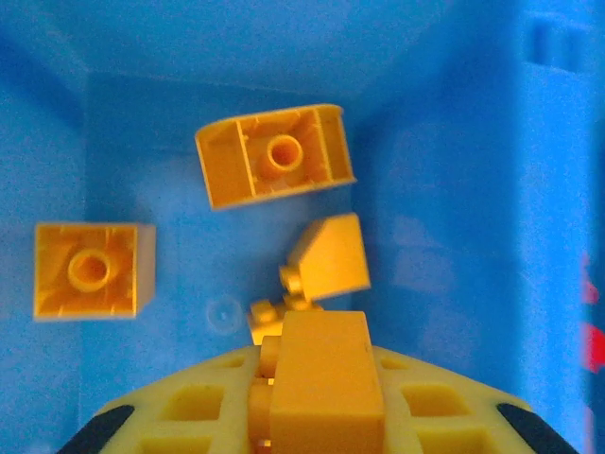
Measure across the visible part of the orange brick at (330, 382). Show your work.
Real size ≈ 1.9 cm
Edge pixels: (274, 382), (379, 382)
Size in pixels = 379 − 274 = 105 px
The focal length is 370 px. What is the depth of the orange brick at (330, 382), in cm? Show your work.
Depth = focal length × real size / size in pixels = 370 × 1.9 / 105 = 6.7 cm
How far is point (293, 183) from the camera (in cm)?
15.1
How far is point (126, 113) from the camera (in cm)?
16.6
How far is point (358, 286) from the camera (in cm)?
15.9
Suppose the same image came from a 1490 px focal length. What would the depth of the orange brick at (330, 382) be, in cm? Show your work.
Depth = focal length × real size / size in pixels = 1490 × 1.9 / 105 = 27.0 cm
